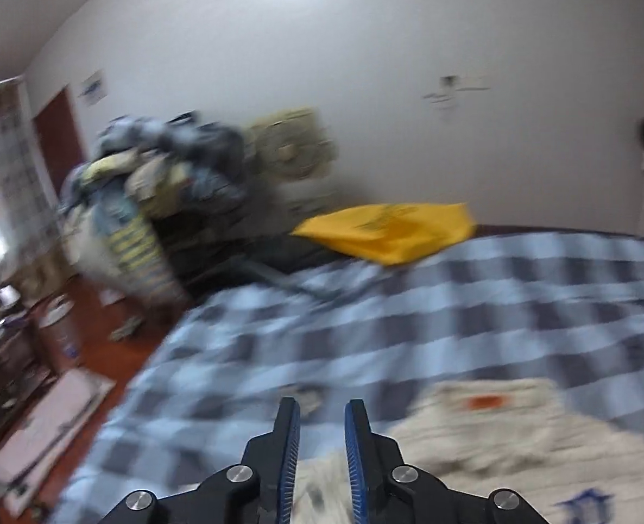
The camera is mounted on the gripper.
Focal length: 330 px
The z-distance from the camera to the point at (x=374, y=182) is 191cm.
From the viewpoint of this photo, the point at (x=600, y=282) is 57cm away.
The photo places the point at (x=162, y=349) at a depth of 68cm.
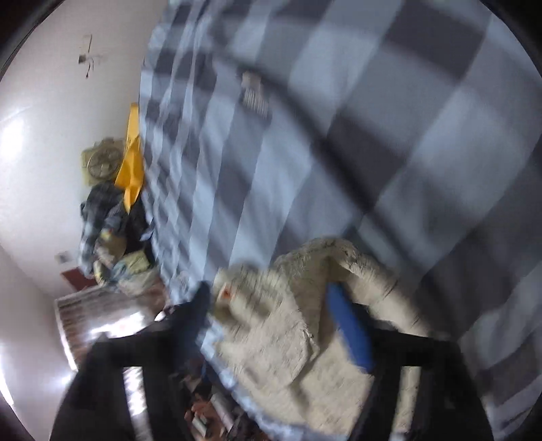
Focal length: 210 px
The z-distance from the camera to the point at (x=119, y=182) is 68cm.
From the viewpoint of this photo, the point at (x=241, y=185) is 27cm away.
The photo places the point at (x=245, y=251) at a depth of 30cm.
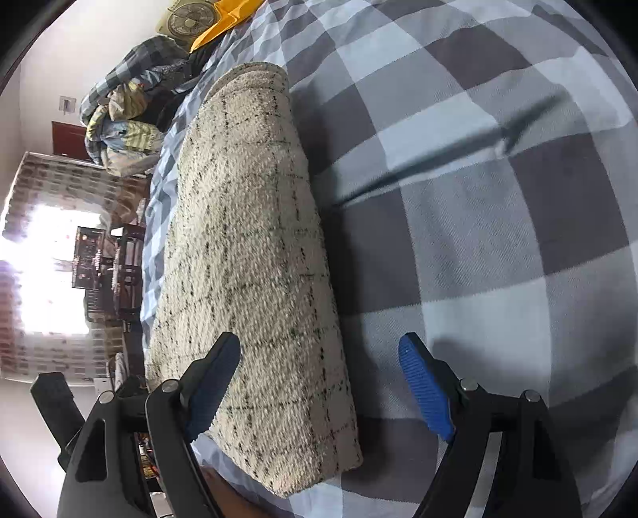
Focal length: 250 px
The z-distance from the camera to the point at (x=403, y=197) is 11cm.
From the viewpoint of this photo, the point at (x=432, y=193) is 10cm away.
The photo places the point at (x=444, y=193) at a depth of 9cm.
